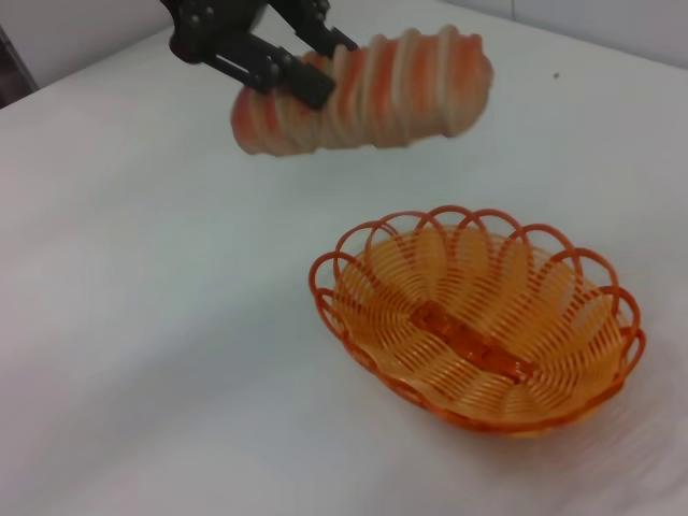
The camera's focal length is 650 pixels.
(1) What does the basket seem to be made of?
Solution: Woven plastic or wicker-like strands
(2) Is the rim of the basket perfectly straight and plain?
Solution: No, the basket's rim is curved and decorated with a row of loops.
(3) What depth would a depth sensor at the camera report for the basket at pixel (478, 324)? (in meters) Answer in a sentence.
Solution: The depth of the basket at pixel (478, 324) is 0.36 m.
(4) Compute the norm of the vector from the basket at pixel (478, 324) to the bread at pixel (371, 90). (in meters) Answer in a sentence.
Solution: A string stretched from the basket at pixel (478, 324) to the bread at pixel (371, 90) would measure 0.15 m.
(5) Distance of the bread at pixel (371, 90) from the lens? (in meters) Answer in a sentence.
Solution: The distance between the lens and the bread at pixel (371, 90) is 0.29 m.
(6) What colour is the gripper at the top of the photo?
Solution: Black
